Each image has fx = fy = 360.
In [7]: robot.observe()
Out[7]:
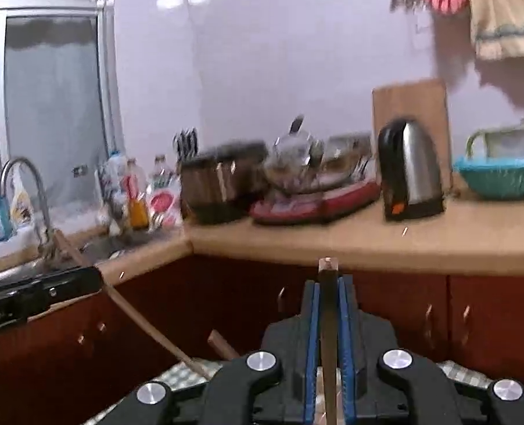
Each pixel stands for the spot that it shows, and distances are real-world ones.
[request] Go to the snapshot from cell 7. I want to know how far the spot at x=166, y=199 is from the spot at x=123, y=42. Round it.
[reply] About 0.8 metres.
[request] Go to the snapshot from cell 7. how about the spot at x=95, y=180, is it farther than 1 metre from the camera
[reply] Yes.
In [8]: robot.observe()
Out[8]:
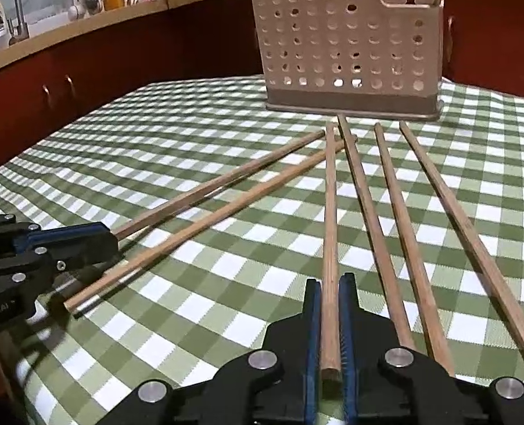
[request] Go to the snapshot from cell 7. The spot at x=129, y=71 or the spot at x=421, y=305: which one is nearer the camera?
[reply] The spot at x=421, y=305.
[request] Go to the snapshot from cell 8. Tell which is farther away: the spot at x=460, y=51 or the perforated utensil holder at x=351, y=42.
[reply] The spot at x=460, y=51.
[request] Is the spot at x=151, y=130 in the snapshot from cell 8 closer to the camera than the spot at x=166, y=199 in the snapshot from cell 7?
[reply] Yes.
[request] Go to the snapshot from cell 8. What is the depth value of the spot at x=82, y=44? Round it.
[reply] About 0.7 metres.
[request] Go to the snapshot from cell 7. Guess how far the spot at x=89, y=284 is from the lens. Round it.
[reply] About 0.2 metres.
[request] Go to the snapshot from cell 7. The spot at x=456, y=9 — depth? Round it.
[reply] About 0.8 metres.
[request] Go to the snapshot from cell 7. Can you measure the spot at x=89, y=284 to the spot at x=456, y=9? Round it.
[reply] About 1.0 metres.
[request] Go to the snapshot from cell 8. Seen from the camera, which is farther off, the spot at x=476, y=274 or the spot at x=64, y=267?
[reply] The spot at x=64, y=267.
